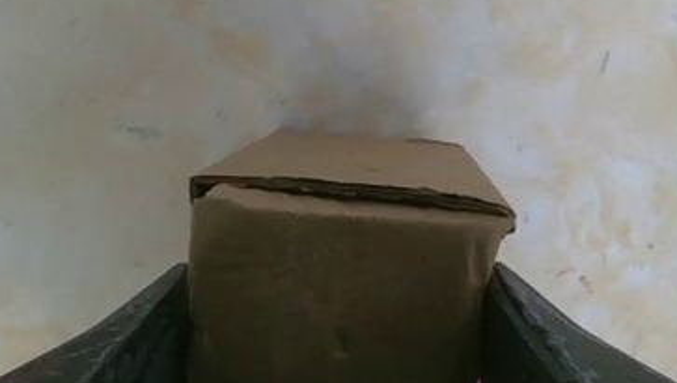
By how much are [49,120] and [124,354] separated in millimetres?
108

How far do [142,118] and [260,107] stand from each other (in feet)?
0.100

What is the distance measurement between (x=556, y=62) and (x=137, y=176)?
0.130 metres

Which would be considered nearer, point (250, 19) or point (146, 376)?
point (146, 376)

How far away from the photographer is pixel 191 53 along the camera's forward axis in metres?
0.203

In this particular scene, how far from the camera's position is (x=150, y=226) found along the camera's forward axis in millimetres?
207

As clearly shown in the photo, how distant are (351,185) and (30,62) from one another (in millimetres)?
99

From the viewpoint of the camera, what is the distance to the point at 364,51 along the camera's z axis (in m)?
0.221

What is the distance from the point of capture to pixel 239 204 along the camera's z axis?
123 millimetres

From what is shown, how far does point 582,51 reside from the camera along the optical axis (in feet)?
0.815

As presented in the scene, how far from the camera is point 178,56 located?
20.2 centimetres

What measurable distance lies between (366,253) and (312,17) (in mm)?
106

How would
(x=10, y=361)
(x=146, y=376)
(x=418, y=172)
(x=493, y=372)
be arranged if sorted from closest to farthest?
(x=146, y=376) → (x=493, y=372) → (x=418, y=172) → (x=10, y=361)

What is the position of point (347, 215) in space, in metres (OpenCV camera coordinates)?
(0.001, 0.004, 0.123)

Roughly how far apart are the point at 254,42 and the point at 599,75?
0.372 feet

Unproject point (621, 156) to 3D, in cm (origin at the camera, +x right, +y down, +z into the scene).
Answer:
(9.3, -1.2, 26.2)

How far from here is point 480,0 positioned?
0.759 feet

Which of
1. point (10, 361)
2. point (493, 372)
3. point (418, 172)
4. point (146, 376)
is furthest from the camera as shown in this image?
point (10, 361)

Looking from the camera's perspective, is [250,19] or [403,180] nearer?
[403,180]

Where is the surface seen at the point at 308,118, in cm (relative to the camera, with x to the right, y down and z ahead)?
(-0.8, -2.0, 21.8)

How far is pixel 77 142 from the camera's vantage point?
0.197m

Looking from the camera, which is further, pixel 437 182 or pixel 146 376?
pixel 437 182

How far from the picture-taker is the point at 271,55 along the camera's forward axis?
211 millimetres
